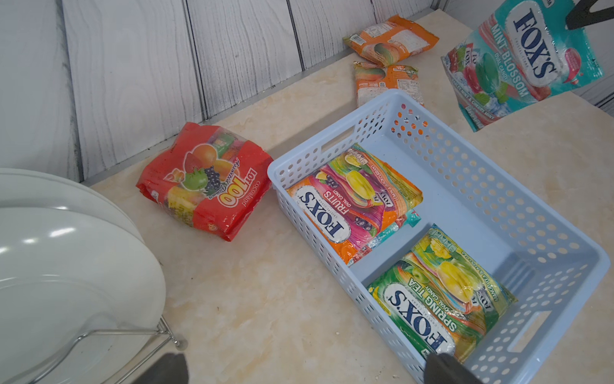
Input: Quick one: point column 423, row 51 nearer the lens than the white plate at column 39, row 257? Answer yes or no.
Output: No
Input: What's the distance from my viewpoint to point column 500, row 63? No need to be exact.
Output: 14 inches
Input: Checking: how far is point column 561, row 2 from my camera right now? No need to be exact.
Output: 12 inches
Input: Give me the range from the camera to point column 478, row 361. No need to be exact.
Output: 11 inches
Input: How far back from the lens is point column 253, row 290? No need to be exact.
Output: 13 inches
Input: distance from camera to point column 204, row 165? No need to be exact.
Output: 14 inches
